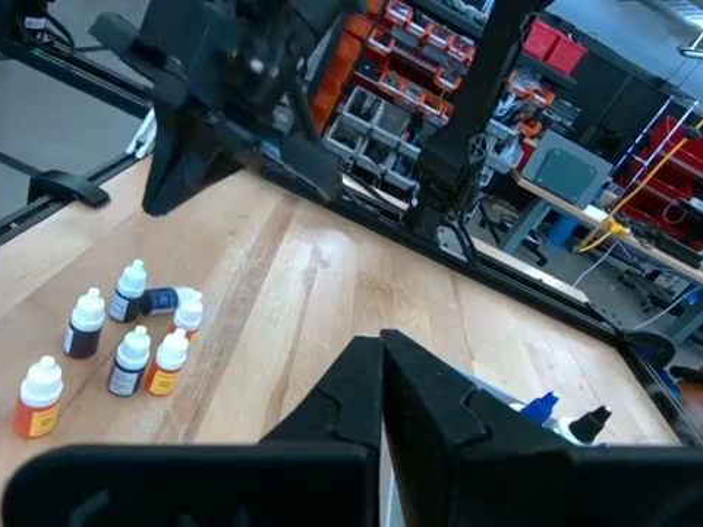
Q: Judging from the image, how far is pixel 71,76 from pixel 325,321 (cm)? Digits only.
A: 48
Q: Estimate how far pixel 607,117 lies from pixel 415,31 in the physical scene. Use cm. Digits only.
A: 306
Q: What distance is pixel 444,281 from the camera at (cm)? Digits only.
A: 64
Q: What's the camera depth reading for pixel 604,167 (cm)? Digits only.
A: 215
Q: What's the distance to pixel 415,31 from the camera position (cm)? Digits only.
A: 204
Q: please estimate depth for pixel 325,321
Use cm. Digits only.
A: 44
